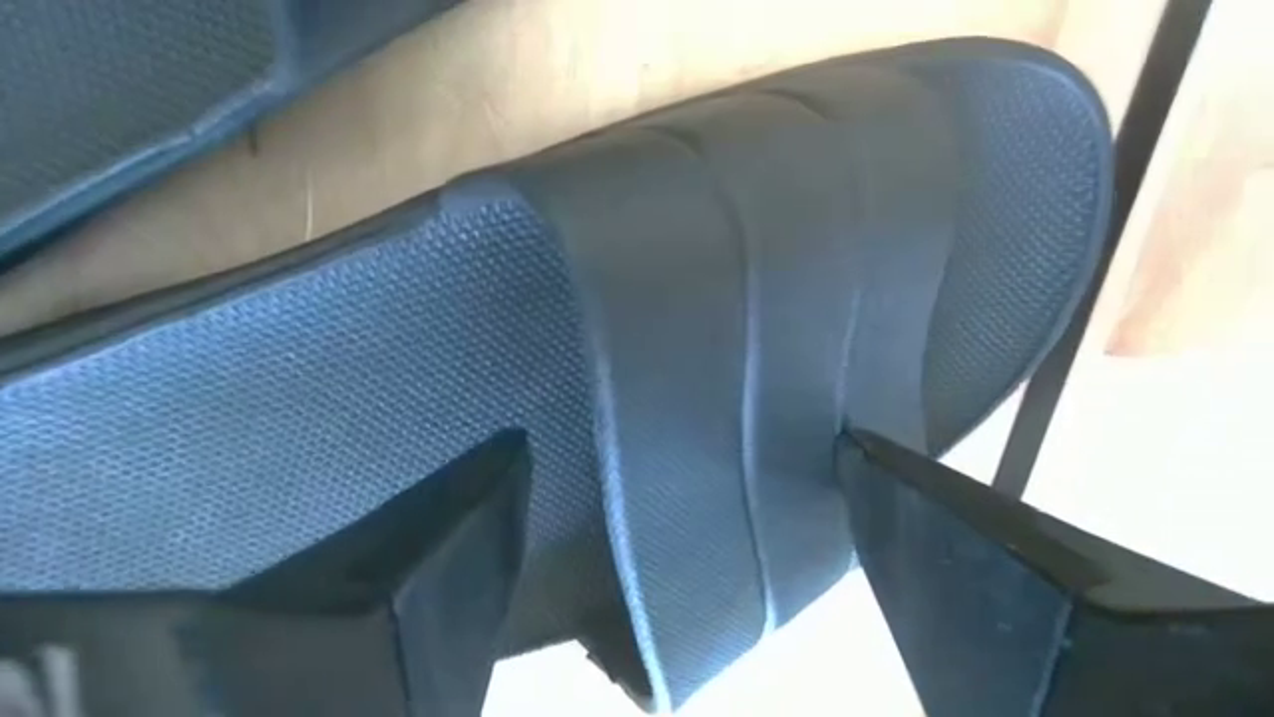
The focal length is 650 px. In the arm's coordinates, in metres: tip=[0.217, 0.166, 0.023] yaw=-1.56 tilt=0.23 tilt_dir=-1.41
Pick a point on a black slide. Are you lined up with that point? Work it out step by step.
Black slide: at (781, 267)
Spot straight below the gripper: (701, 465)
Error right in the image ≈ 0.011 m
Error up in the image ≈ 0.034 m
Image right, in the arm's axes = (cos(yaw), sin(yaw)) = (cos(-1.56), sin(-1.56)) = (0.011, -1.000)
Image up, in the arm's axes = (-sin(yaw), cos(yaw)) = (1.000, 0.011)
Move = error right × image right + error up × image up = 0.011 × (0.011, -1.000) + 0.034 × (1.000, 0.011) = (0.034, -0.011) m
Goal = tip + move = (0.217, 0.166) + (0.034, -0.011) = (0.251, 0.155) m
Length of the move = √(0.034² + (-0.011)²) = 0.036 m
Lined up (within 0.02 m)? 0.036 ≥ 0.02, so no
